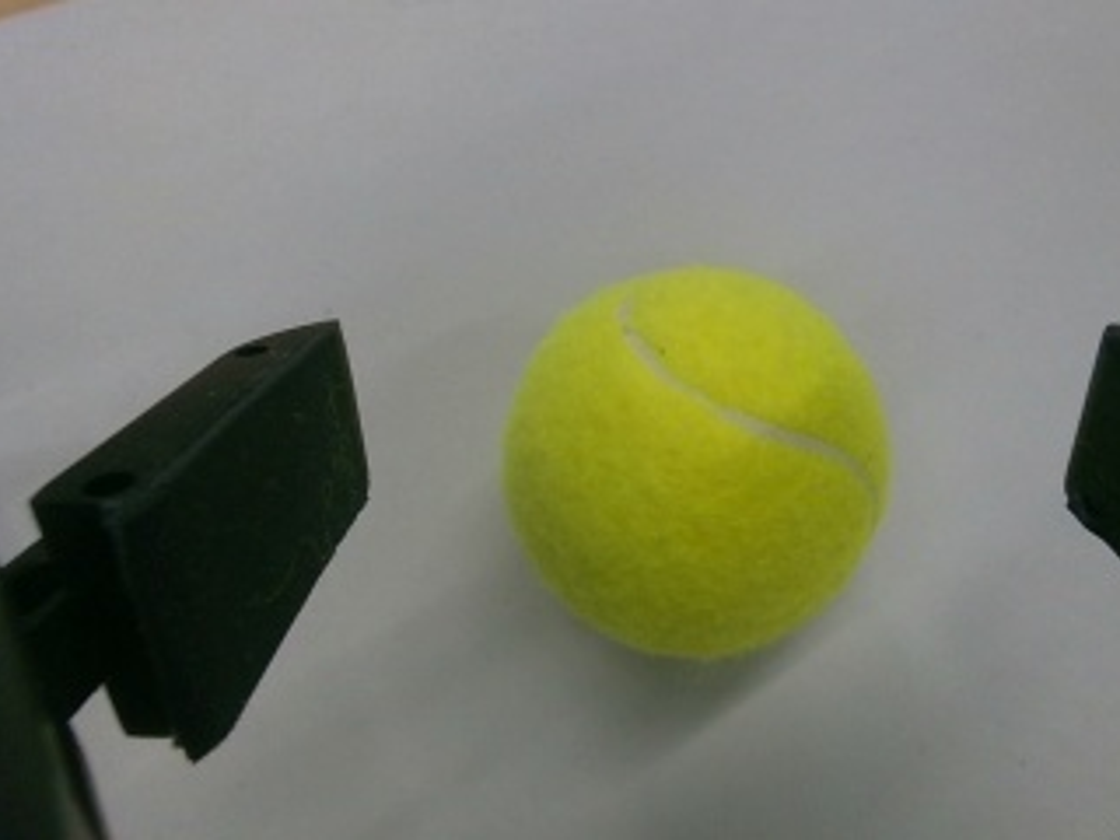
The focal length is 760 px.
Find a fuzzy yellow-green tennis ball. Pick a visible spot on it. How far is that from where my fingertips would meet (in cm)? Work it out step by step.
Where the fingertips would meet: at (701, 387), depth ~ 10.8 cm
Fuzzy yellow-green tennis ball: at (694, 460), depth ~ 10.3 cm
Forward = object depth - fingertip depth = 10.3 - 10.8 = -0.5 cm
Right of the fingertips ~ -0.1 cm
Down from the fingertips ~ 1.0 cm
Total distance = sqrt(forward**2 + right**2 + down**2) = sqrt((-0.5)**2 + (-0.1)**2 + 1.0**2) = 1.1 cm
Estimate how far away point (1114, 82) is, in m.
0.218
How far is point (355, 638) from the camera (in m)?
0.149
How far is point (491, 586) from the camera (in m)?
0.154
